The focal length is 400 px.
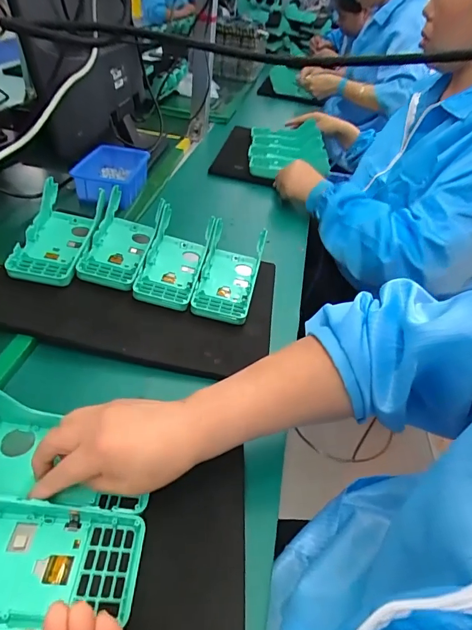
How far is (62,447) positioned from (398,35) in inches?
61.98

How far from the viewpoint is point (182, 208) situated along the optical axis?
0.862 meters

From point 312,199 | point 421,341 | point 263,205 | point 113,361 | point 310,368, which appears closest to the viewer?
point 421,341

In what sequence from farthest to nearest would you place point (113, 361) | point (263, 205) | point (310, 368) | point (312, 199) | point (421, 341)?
point (263, 205) → point (312, 199) → point (113, 361) → point (310, 368) → point (421, 341)

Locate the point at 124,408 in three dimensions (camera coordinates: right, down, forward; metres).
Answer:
(-0.087, 0.074, 0.313)

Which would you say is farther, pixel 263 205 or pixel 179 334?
pixel 263 205

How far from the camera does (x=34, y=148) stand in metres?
0.683

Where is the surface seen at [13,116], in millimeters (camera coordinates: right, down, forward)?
(-482, -429, 863)

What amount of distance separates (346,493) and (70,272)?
1.321ft

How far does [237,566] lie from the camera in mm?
314

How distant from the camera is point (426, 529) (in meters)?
0.240

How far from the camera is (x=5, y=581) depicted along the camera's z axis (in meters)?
0.277

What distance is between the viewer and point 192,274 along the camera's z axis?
1.805 feet

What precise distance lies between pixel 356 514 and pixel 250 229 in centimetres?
66.1

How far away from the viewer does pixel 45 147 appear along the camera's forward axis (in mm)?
687

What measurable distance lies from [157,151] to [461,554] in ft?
2.821

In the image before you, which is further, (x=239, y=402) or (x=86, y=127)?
(x=86, y=127)

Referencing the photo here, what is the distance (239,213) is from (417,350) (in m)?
0.644

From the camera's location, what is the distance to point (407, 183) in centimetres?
70.9

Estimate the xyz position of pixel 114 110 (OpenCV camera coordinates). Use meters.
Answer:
(-0.229, -0.384, 0.748)

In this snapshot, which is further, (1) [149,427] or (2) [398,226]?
(2) [398,226]

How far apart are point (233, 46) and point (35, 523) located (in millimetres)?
1534

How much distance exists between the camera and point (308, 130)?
1029 millimetres
